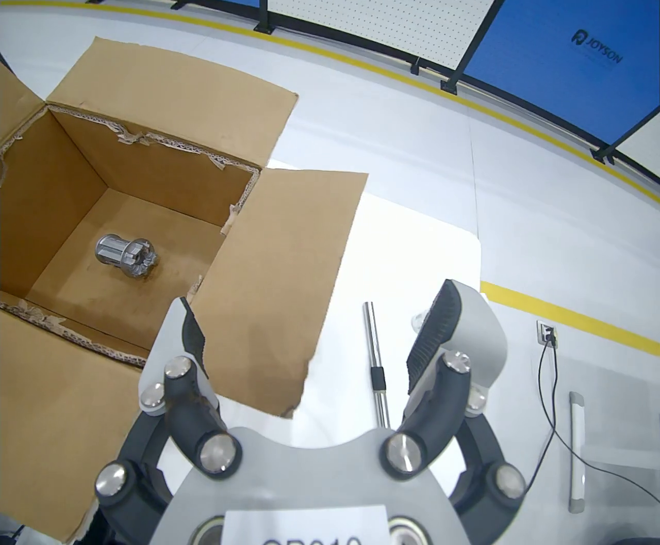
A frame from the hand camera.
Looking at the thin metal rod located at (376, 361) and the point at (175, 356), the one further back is the thin metal rod located at (376, 361).
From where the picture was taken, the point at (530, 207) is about 150.4 centimeters away.
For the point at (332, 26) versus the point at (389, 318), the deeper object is the point at (332, 26).
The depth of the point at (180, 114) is 28.7 centimeters.
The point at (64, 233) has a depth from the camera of 36.9 centimeters.
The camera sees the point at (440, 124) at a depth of 166.8 centimeters.
